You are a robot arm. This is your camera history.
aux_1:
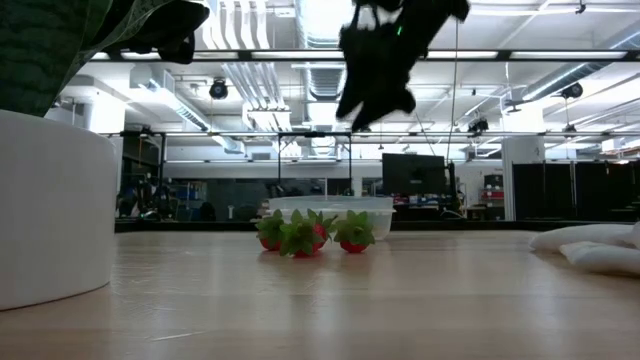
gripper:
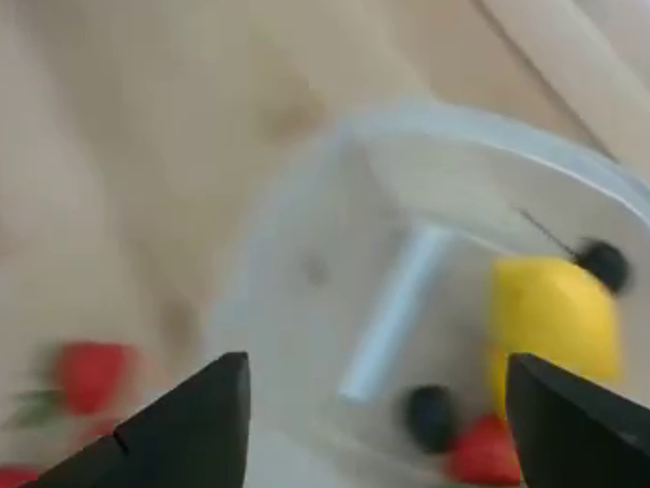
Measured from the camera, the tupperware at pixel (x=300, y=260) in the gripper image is 277 mm away.
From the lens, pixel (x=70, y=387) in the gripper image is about 247 mm away.
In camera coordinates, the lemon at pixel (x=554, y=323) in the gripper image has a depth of 213 mm.
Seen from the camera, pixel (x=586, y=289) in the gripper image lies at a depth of 214 mm.
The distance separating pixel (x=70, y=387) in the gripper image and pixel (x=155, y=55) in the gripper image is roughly 176 mm.
